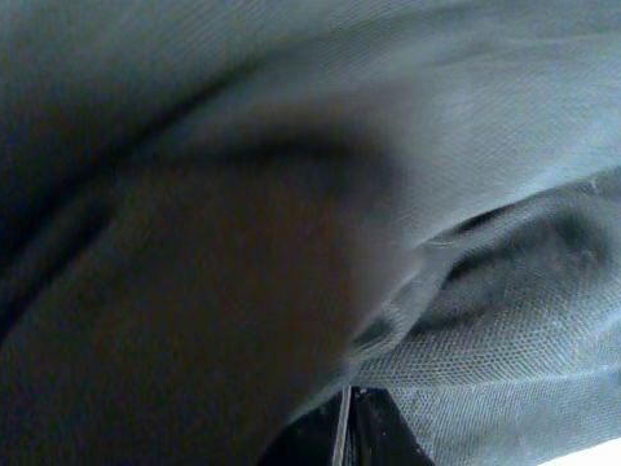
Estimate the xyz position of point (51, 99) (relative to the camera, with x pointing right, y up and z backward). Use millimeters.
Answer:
(-50, 26, -86)

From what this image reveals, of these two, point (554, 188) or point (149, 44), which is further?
point (554, 188)

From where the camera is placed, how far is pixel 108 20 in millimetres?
82

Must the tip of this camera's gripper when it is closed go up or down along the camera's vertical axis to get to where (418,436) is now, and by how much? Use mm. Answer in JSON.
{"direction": "down", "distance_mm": 20}

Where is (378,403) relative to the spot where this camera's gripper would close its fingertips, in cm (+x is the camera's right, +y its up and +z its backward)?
(0.3, 0.5, 2.4)

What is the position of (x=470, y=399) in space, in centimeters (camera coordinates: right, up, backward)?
(4.2, -4.4, -10.7)

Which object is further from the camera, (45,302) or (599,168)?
(599,168)

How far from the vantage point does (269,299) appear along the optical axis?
3.63 inches

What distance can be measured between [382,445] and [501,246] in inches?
2.79

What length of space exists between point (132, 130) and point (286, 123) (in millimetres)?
32

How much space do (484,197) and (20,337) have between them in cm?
10.4

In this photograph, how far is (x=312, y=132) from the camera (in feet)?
0.304

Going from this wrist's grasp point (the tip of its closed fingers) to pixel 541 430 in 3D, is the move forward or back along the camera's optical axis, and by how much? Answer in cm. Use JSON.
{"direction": "forward", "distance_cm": 2.2}

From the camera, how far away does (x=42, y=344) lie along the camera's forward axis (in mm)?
87

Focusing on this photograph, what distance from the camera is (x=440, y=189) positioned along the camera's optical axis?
0.096 meters

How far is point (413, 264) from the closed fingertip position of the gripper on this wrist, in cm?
3.1

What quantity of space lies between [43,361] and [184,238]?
0.035 meters

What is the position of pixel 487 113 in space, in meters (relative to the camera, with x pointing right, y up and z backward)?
(0.042, 0.028, -0.096)

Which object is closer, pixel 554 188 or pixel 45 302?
pixel 45 302

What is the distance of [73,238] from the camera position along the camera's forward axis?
0.093 metres

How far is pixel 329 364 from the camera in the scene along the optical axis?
9.5 cm

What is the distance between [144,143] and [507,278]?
94 millimetres

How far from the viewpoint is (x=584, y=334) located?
0.106 m

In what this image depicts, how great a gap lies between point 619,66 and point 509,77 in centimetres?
3.5

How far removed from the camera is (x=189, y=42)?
85mm
